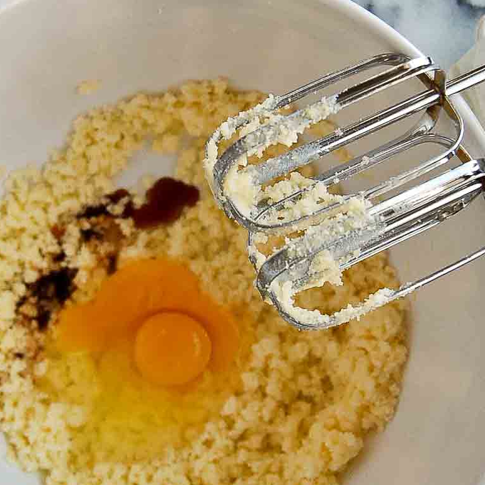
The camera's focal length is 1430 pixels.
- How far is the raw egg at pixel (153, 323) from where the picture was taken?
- 653 mm
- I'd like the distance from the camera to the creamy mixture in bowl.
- 652 mm
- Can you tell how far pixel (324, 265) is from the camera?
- 536 mm
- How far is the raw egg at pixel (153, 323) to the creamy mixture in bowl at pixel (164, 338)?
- 9 mm
